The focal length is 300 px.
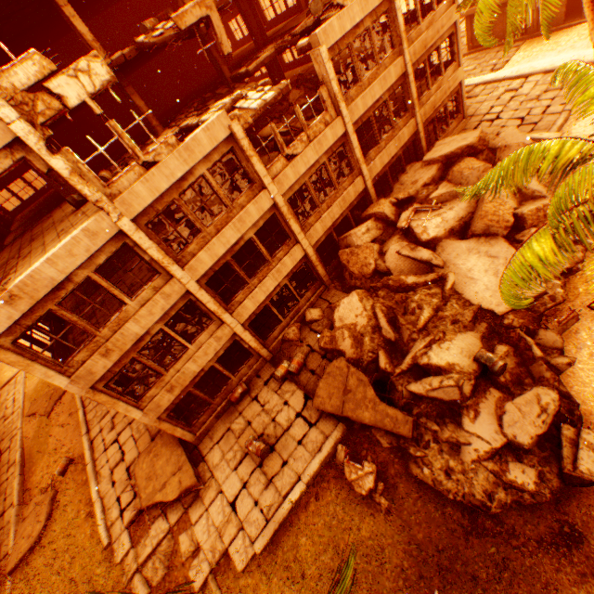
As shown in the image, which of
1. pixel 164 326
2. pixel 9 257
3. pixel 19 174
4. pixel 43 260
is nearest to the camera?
pixel 43 260

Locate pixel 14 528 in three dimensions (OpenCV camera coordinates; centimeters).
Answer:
(-1551, 1271, 1630)

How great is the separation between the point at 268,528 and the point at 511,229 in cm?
1495

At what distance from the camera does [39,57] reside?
7.18m

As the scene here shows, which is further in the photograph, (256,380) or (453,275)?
(256,380)

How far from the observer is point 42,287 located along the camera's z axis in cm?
845

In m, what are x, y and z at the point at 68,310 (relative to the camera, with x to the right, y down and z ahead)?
(-7.06, 0.42, 9.16)

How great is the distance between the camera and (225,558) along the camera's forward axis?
34.1ft

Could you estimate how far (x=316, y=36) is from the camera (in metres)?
11.3

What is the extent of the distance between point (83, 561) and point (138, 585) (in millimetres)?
3266

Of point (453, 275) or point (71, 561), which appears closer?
point (453, 275)

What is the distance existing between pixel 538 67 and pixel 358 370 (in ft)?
82.6

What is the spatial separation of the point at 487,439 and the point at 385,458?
323 centimetres

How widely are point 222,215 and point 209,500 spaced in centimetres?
1122

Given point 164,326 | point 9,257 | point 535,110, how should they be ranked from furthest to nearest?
point 535,110 > point 9,257 > point 164,326

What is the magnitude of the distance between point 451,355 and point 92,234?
12228mm

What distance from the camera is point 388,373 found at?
436 inches

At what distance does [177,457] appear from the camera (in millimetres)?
13234

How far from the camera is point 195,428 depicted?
13.6 metres

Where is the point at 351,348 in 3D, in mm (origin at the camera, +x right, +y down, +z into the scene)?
(2308, 2190, 12625)

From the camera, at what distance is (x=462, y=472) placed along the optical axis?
9156mm

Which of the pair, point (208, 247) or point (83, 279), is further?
point (208, 247)

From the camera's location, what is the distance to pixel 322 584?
8.77 meters
